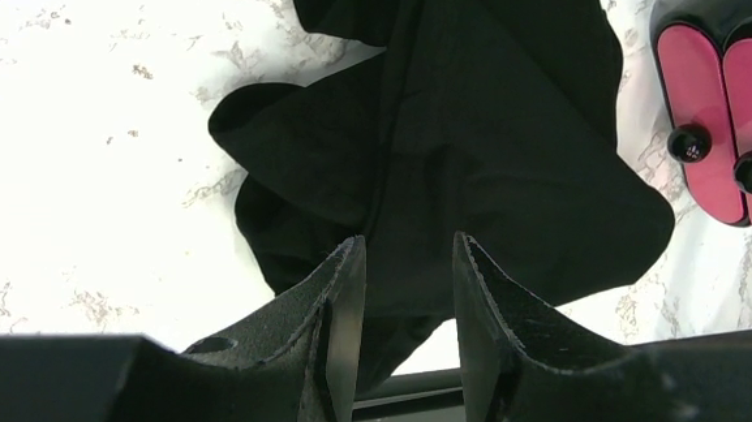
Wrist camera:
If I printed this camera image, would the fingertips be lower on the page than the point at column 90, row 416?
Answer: No
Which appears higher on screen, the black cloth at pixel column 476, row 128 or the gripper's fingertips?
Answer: The black cloth at pixel column 476, row 128
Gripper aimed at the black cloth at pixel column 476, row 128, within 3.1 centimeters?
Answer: No
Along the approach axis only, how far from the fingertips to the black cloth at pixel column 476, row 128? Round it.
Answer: Approximately 0.12 meters
